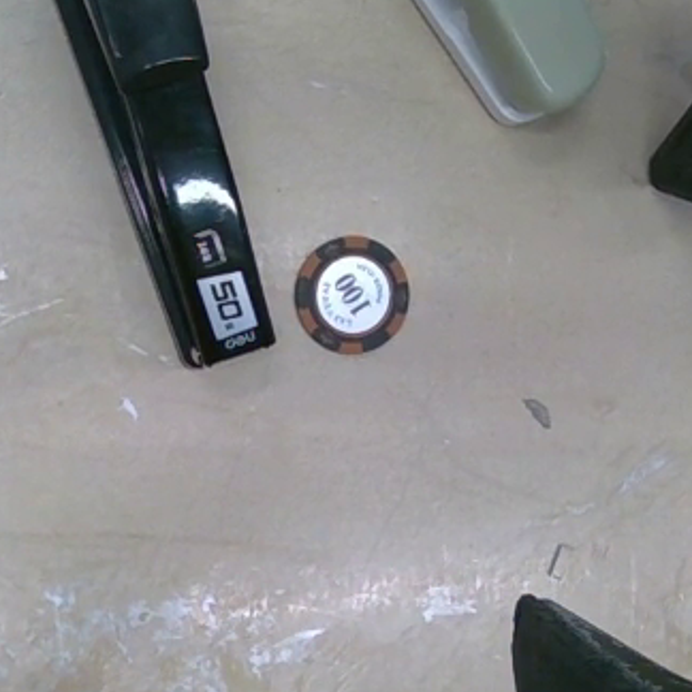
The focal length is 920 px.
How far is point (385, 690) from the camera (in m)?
0.342
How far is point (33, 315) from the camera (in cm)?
29.7
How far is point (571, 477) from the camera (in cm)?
34.4
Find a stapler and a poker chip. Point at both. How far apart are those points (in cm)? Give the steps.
Stapler: at (174, 107), depth ≈ 24.6 cm
Poker chip: at (349, 278), depth ≈ 31.3 cm
Gap across the image ≈ 6.1 cm
Depth gap = 31.3 - 24.6 = 6.7 cm
Straight-line distance = √(gap across the image² + depth gap²) = √(6.1² + 6.7²) = 9.1 cm
